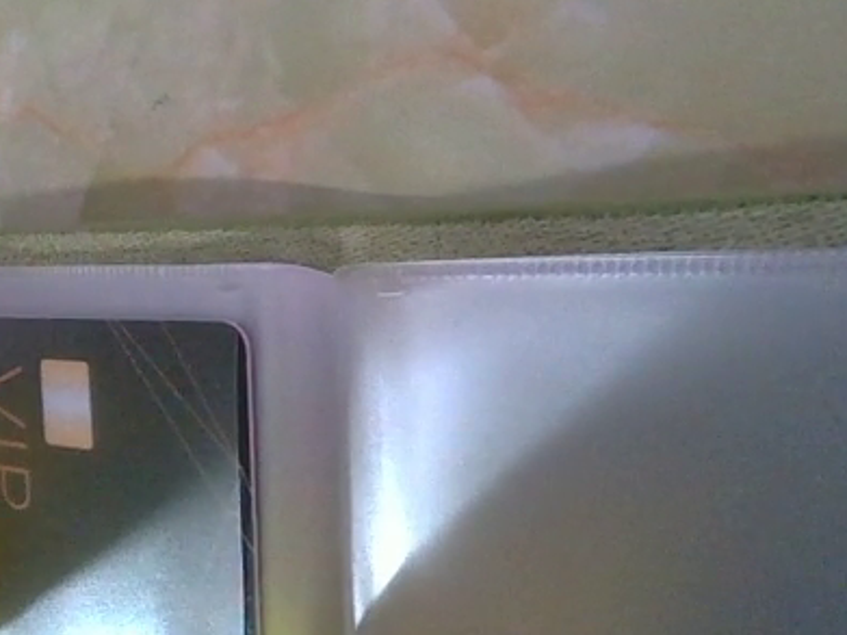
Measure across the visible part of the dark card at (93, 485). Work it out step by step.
Physical size: about 4.0 cm
Edge pixels: (93, 321), (93, 623)
Size in pixels = 623 - 321 = 302 px
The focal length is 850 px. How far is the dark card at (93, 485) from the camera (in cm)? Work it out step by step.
Depth = focal length * physical size / size in pixels = 850 * 4.0 / 302 = 11.3 cm
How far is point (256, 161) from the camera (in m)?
0.103
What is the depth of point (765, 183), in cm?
7.5
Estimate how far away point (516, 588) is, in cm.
8.7
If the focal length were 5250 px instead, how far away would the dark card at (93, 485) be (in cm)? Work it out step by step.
Depth = focal length * physical size / size in pixels = 5250 * 4.0 / 302 = 69.5 cm
